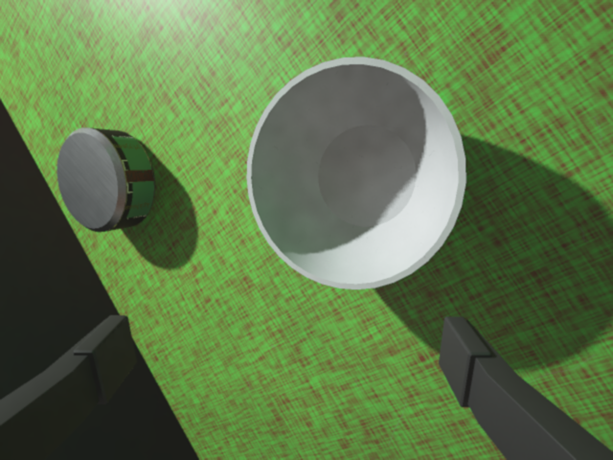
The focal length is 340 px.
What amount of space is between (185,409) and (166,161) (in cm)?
23.4

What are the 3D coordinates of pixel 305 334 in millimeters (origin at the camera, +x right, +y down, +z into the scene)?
(-1, 78, 252)

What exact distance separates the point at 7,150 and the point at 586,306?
778 mm

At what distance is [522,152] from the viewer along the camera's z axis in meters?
0.17

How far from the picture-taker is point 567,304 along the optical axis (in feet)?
0.58

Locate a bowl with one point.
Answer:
[356, 172]

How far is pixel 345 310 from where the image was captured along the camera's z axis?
234 mm

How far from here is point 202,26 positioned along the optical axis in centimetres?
24.4

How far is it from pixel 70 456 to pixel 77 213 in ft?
1.15

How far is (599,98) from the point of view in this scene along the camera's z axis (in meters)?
0.16

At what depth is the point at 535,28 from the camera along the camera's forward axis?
163 mm

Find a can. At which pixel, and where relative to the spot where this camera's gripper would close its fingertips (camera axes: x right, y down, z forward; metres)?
(105, 179), offset (-0.149, -0.078, 0.146)

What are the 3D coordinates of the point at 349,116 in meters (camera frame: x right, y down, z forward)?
(0.025, -0.066, 0.200)

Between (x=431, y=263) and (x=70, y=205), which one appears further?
(x=70, y=205)

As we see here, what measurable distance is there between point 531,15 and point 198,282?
27.8 centimetres

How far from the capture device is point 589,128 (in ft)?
0.53

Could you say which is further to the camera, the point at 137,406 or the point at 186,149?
the point at 137,406

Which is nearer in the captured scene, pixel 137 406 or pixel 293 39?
pixel 293 39

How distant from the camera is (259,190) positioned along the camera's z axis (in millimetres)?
199
